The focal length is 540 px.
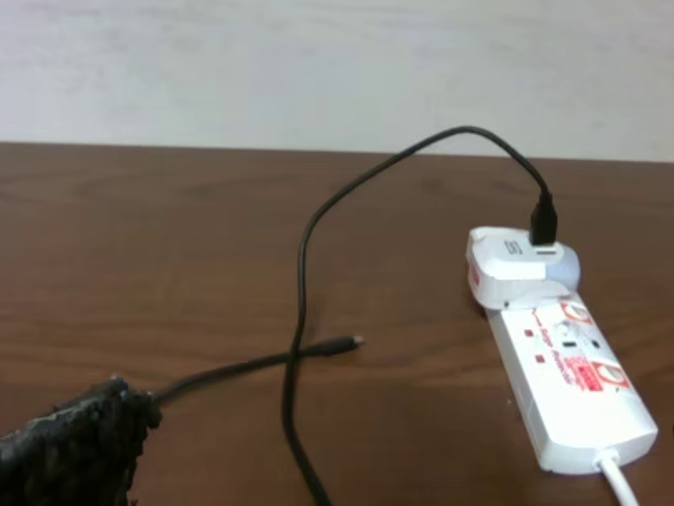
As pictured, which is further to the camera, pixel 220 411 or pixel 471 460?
pixel 220 411

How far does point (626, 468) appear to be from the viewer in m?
0.262

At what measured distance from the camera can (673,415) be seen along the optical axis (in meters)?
0.291

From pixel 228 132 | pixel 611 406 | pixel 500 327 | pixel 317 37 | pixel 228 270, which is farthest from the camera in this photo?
pixel 228 132

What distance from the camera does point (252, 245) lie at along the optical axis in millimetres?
444

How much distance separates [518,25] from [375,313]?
0.360 m

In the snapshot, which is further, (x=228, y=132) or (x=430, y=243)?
(x=228, y=132)

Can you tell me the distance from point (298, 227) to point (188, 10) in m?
0.249

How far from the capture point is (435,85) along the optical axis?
57.0cm

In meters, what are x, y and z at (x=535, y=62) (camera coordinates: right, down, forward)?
(0.214, -0.206, 0.554)

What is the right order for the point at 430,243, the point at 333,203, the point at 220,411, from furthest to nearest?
the point at 333,203
the point at 430,243
the point at 220,411

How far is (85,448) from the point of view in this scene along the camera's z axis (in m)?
0.083

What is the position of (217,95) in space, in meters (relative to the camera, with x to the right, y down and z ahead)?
(-0.124, -0.165, 0.579)

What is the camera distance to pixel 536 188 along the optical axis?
1.777 feet

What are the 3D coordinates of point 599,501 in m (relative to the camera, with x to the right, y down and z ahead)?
(0.126, 0.120, 0.249)

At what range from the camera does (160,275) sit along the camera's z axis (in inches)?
16.32

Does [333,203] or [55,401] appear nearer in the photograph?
[55,401]

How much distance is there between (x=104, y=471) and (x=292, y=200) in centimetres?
43.0

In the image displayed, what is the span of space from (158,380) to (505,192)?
367mm

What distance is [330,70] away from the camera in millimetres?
563

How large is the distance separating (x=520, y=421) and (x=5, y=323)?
0.326 metres

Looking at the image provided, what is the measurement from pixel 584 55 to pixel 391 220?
294mm

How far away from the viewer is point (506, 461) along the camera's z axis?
10.64 inches
